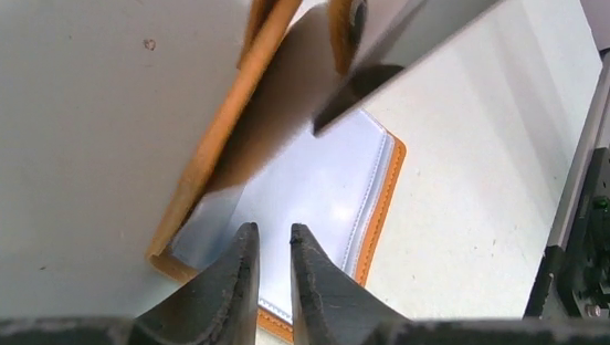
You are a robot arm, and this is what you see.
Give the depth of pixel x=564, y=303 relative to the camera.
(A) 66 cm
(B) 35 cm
(B) 35 cm
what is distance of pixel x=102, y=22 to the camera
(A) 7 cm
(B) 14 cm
(B) 14 cm
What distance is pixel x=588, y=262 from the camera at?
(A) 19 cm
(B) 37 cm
(B) 37 cm
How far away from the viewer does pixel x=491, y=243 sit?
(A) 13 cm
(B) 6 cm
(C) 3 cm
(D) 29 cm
(D) 29 cm
